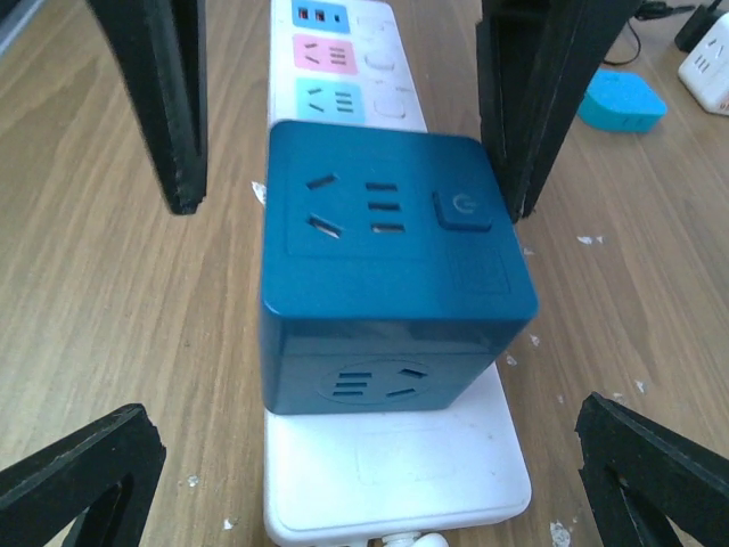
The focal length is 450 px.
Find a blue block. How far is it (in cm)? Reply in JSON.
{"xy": [399, 290], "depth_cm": 9.1}
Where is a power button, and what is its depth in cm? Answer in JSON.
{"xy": [461, 210], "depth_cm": 10.5}
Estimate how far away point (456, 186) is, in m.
0.111
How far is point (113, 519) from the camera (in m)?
0.082
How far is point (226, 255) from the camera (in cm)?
19.3
